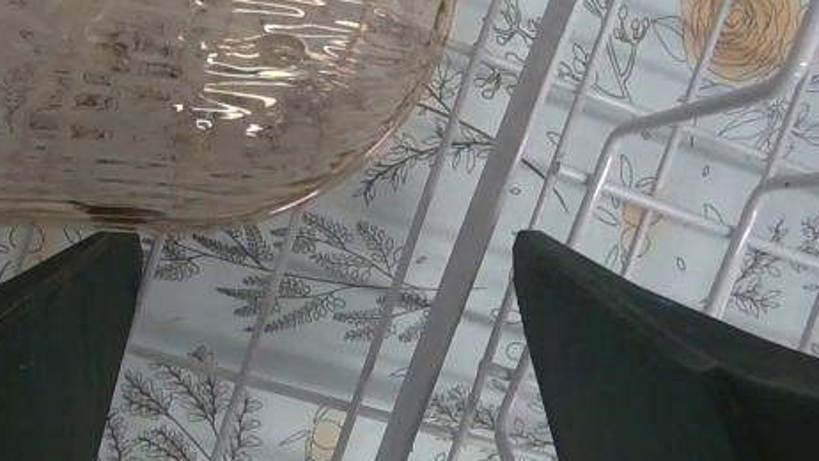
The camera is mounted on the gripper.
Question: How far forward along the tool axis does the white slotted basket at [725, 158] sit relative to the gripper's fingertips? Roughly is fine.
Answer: roughly 5 centimetres

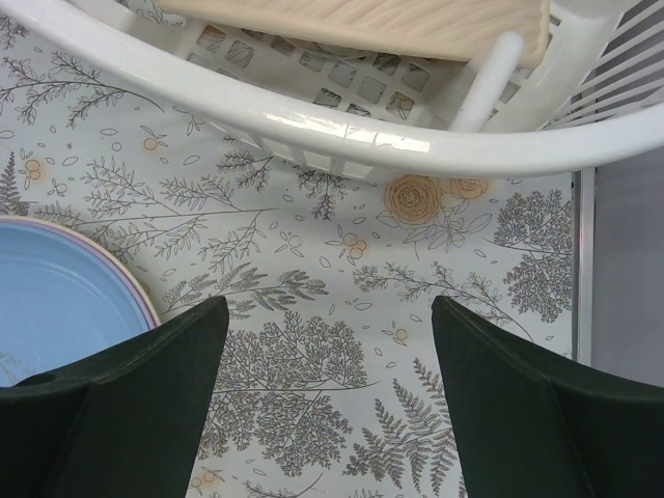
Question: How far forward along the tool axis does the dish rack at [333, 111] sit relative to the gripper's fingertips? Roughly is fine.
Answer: roughly 2 centimetres

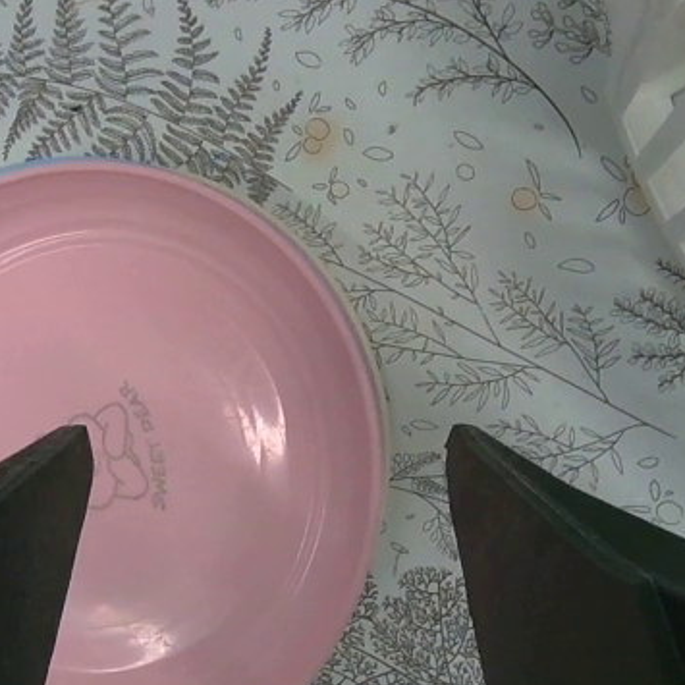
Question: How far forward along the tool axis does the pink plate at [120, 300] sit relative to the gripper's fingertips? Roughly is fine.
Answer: roughly 10 centimetres

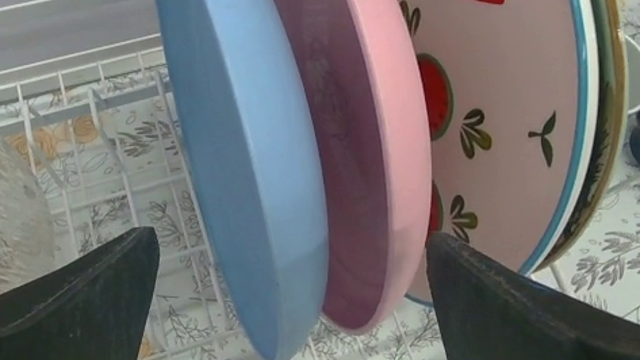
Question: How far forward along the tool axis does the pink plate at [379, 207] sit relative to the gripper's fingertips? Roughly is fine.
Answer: roughly 2 centimetres

